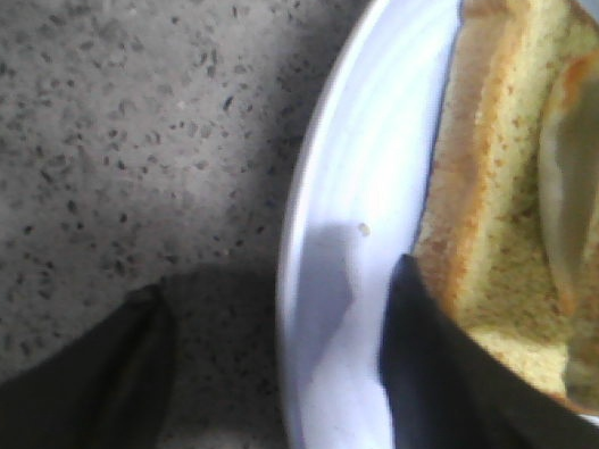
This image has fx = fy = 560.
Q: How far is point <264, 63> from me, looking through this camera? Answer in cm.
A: 13.9 cm.
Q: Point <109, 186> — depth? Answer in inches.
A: 4.8 in.
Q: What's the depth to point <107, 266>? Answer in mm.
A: 124 mm.
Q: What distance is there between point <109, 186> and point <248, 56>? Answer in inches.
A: 1.8 in.
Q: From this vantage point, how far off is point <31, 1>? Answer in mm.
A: 113 mm.
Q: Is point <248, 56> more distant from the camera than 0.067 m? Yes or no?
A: Yes.
